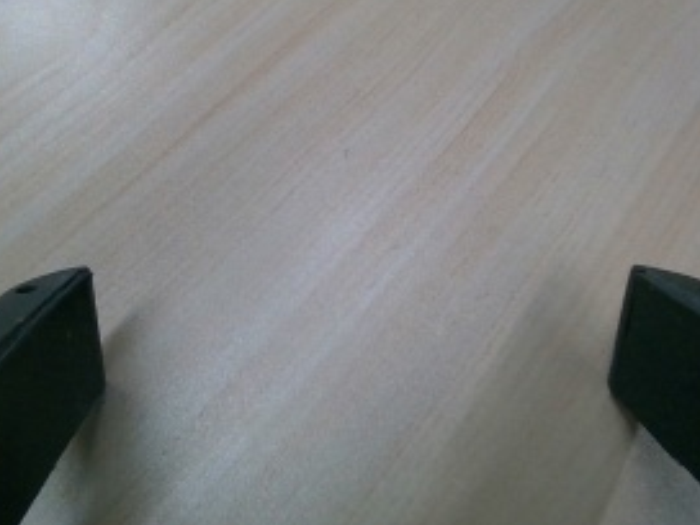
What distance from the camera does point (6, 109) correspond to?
12.0 centimetres

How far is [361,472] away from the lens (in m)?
0.093

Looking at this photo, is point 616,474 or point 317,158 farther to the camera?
point 317,158

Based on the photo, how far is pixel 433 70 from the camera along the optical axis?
0.441 feet

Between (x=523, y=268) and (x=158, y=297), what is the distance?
0.071m

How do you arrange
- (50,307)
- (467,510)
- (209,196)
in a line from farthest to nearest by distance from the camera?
1. (209,196)
2. (467,510)
3. (50,307)

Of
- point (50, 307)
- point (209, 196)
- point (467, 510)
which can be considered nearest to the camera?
point (50, 307)

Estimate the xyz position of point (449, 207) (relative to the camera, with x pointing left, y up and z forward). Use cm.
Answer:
(-2.0, 1.1, 11.7)

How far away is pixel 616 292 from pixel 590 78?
55 mm

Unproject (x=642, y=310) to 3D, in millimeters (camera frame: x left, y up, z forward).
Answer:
(-40, -7, 81)

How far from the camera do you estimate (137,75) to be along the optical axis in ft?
0.417

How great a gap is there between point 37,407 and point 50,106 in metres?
0.082

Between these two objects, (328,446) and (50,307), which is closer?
(50,307)

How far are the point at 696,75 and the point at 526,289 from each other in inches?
2.97

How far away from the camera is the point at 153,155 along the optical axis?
117 mm

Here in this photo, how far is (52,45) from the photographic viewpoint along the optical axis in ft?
0.425

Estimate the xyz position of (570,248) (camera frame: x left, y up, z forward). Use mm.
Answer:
(-43, 3, 115)

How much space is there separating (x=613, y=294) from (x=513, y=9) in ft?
0.262

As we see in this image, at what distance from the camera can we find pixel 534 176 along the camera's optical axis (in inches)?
4.82

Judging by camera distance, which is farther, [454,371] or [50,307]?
[454,371]

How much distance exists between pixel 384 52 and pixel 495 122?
0.032 metres

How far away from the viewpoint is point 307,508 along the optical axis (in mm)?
90

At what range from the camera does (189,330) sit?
10.1cm
